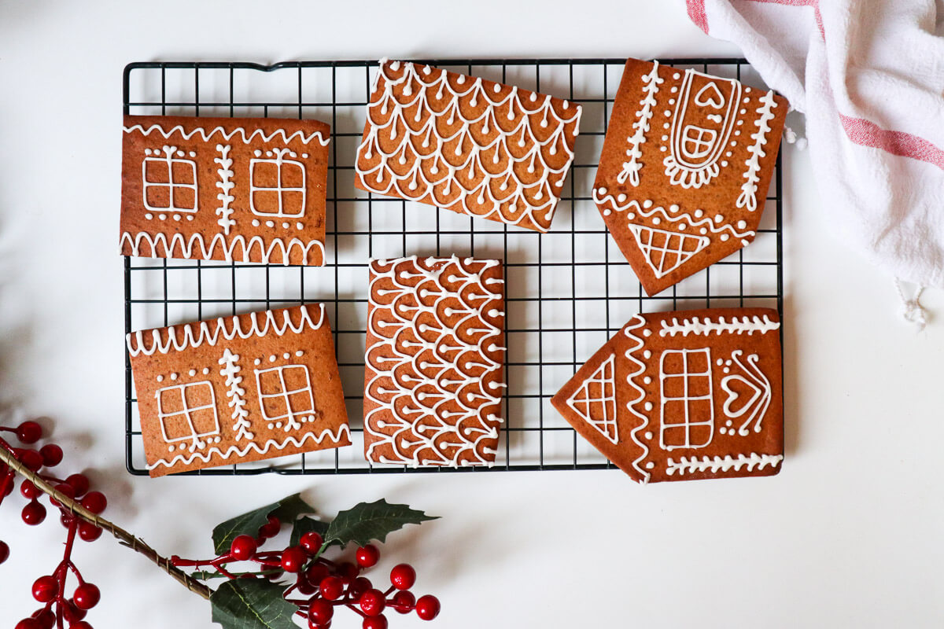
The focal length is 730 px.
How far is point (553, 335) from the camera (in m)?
0.460
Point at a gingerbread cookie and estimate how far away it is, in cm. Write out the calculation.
Position in the image: (685, 169)
Edge pixels: (651, 293), (709, 76)
Size in the image = √((709 − 651)² + (293 − 76)²) = 225 px
True size ≈ 13.6 cm
Depth = focal length × true size ÷ size in the image = 730 × 13.6 ÷ 225 = 44.1 cm
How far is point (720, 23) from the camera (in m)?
0.438
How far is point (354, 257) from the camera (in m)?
0.456
